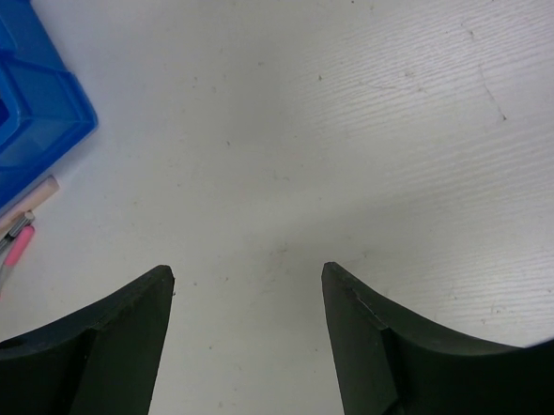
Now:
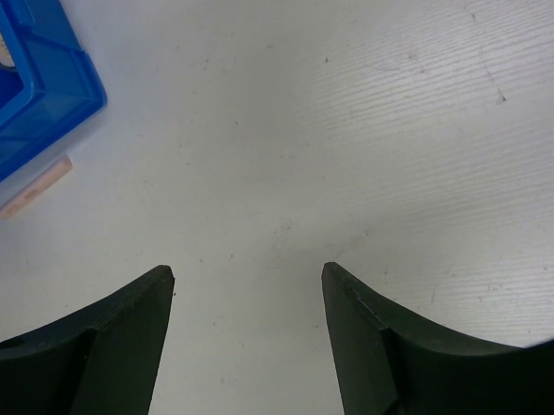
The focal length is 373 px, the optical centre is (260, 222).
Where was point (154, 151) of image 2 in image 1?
[146, 173]
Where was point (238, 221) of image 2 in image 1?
[235, 243]
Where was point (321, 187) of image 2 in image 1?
[318, 208]
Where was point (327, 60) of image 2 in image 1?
[320, 79]
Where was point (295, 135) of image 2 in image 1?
[290, 156]
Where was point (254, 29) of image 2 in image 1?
[245, 47]
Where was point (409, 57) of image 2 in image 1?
[406, 75]
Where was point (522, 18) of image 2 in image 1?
[522, 34]
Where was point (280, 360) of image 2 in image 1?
[282, 380]
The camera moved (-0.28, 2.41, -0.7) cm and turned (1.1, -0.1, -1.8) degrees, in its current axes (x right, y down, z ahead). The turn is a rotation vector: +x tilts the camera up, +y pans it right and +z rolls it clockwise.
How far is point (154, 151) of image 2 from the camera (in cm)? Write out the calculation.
Match in image 1: (146, 173)
Lens distortion: small
Corrected for the turn = (146, 173) rotated by (-1.1, 0.1, 1.8) degrees = (148, 177)
Parallax in y = 177 - 151 = 26 px
Pixels from centre = 177 - 222 = -45 px
Depth = (focal length * move down - pixels from centre * move ahead) / parallax = (373 * 2.41 - (-45) * (-0.7)) / 26 = (898.93 - 31.5) / 26 = 867.43 / 26 = 33.4 cm
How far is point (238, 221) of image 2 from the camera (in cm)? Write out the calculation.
Match in image 1: (235, 243)
Lens distortion: small
Corrected for the turn = (235, 243) rotated by (-1.1, 0.1, 1.8) degrees = (235, 249)
Parallax in y = 249 - 221 = 28 px
Pixels from centre = 249 - 222 = 27 px
Depth = (focal length * move down - pixels from centre * move ahead) / parallax = (373 * 2.41 - 27 * (-0.7)) / 28 = (898.93 - (-18.9)) / 28 = 917.83 / 28 = 32.8 cm
